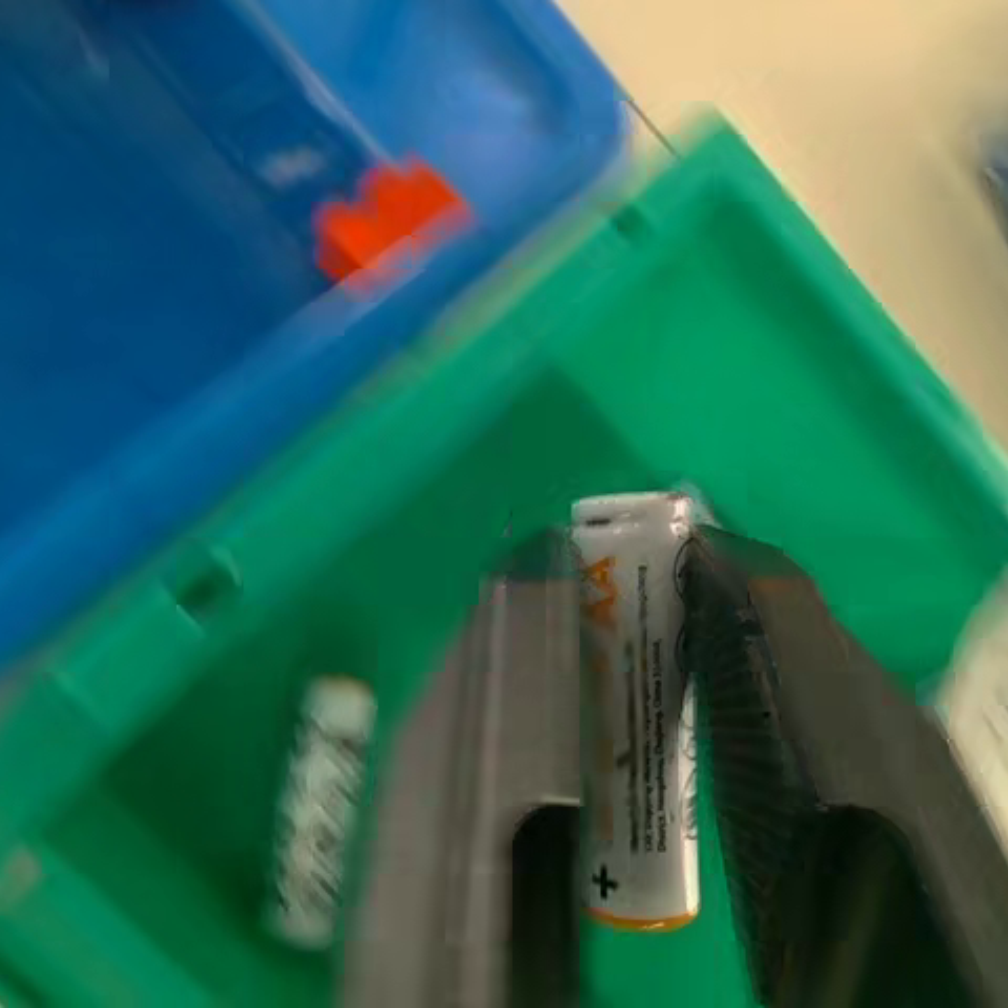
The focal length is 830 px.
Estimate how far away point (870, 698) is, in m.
0.07
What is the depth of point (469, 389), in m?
0.12
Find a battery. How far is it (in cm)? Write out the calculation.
Location: (631, 536)
Endpoints: (634, 494), (636, 929)
Size in pixels = √((636 - 634)² + (929 - 494)²) = 435 px
True size ≈ 4.8 cm
Distance from the camera = focal length × true size / size in pixels = 830 × 4.8 / 435 = 9.2 cm
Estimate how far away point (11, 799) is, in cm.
10.0
